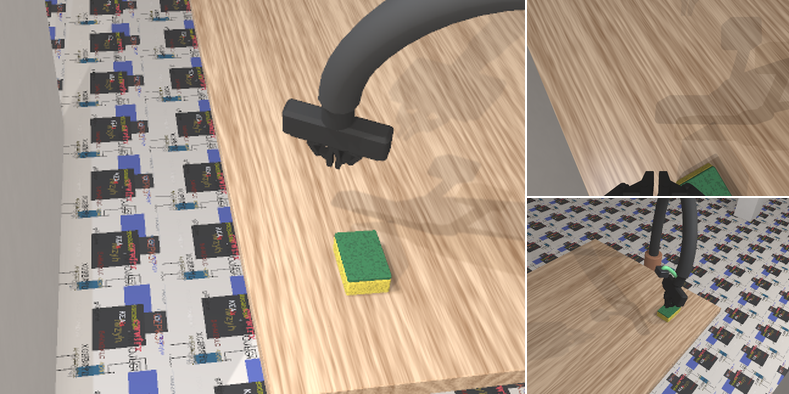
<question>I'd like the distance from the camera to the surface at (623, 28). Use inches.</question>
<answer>about 12.1 inches</answer>
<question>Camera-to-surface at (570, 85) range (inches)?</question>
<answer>about 11.4 inches</answer>
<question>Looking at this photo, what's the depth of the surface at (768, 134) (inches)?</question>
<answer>about 9.7 inches</answer>
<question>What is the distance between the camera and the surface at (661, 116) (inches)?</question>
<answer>about 10.4 inches</answer>
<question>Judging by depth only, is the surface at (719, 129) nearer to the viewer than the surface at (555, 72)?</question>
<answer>yes</answer>
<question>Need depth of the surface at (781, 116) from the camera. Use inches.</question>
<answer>about 9.9 inches</answer>
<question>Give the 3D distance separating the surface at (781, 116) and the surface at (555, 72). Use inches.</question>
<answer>about 15.3 inches</answer>
